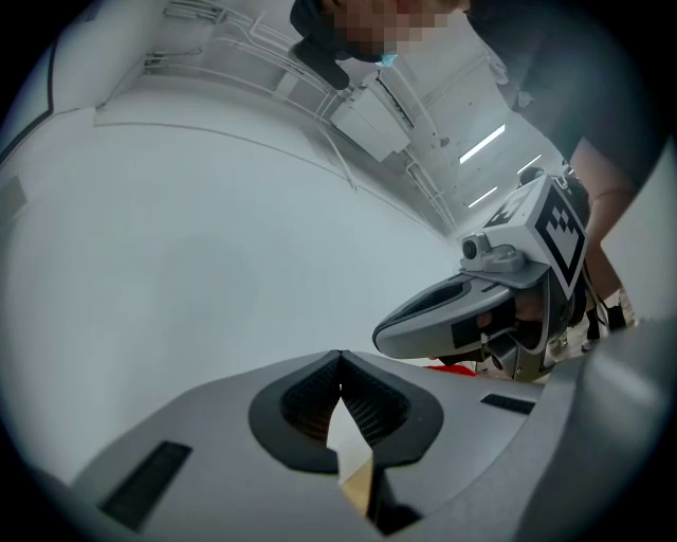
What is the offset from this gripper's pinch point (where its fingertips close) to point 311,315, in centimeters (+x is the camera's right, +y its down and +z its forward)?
(-8.4, 7.1, 33.6)

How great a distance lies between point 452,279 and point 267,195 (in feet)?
2.095

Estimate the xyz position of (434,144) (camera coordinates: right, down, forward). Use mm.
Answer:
(1897, -2541, 2373)

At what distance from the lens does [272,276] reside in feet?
1.386

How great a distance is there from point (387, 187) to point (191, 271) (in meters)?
2.546

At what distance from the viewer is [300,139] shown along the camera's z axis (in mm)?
1061

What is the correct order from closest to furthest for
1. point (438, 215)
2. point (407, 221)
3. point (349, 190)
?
point (349, 190)
point (407, 221)
point (438, 215)

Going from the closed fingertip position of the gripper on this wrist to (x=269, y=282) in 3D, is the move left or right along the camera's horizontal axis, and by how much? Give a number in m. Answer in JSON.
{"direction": "left", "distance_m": 0.193}

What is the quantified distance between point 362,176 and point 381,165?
113.1 centimetres

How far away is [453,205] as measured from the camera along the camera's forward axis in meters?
4.389

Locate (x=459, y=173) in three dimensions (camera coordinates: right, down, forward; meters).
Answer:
(3.201, -2.636, 3.212)

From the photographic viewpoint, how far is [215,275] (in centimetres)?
32.1

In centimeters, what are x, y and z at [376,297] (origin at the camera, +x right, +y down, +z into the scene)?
(16.8, 11.2, 69.2)

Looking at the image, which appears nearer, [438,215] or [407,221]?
[407,221]

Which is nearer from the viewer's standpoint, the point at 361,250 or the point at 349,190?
the point at 361,250

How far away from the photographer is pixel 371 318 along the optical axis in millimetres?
613

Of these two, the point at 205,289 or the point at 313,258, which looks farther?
the point at 313,258

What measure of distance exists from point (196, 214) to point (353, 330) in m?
0.597

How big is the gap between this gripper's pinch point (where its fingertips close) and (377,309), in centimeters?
57.9

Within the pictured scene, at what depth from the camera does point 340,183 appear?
1.047 m

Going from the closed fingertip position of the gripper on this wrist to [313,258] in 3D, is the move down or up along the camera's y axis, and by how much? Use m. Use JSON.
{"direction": "up", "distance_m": 0.103}

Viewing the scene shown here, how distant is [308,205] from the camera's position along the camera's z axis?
0.683 meters

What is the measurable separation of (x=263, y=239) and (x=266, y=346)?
1.000 feet

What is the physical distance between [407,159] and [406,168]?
19.9cm

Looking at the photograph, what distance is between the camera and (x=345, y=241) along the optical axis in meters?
0.741

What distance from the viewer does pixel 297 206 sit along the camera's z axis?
2.081 ft

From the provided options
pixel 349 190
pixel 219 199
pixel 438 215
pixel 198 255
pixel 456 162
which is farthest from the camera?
pixel 438 215
